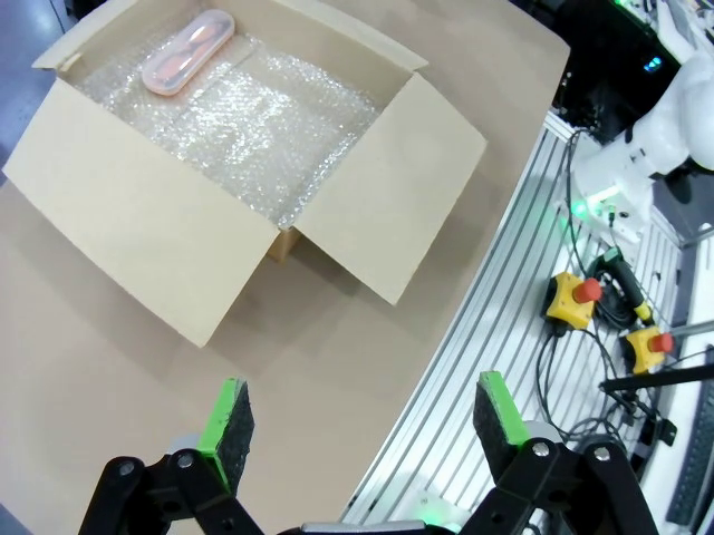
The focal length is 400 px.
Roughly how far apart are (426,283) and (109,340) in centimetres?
37.0

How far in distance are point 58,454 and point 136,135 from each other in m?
0.360

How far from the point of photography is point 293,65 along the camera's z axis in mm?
511

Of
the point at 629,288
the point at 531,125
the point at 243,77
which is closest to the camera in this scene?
the point at 243,77

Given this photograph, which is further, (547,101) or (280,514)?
(547,101)

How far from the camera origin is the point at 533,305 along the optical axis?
0.665 meters

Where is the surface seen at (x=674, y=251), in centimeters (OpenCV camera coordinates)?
(82.4, -5.8, 81.9)

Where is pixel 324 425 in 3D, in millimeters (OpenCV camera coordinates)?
(-35, 162, 410)

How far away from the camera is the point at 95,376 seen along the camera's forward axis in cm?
36.9

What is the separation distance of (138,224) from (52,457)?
11.42 inches

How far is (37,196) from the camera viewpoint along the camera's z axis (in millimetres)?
334

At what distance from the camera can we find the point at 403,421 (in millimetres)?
568

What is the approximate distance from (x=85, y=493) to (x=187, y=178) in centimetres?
36.3

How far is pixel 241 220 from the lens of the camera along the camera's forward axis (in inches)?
13.61

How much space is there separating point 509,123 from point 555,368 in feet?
1.391

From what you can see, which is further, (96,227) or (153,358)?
(153,358)

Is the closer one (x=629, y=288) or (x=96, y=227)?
(x=96, y=227)

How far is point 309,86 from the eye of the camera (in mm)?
509

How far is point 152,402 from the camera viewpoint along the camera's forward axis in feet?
1.238

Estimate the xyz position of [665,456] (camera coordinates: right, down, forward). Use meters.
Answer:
(0.631, 0.374, 0.590)

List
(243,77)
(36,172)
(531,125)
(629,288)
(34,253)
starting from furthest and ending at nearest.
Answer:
(629,288) → (531,125) → (243,77) → (34,253) → (36,172)

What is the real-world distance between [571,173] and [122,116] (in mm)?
832

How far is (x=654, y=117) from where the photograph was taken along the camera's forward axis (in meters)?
0.544
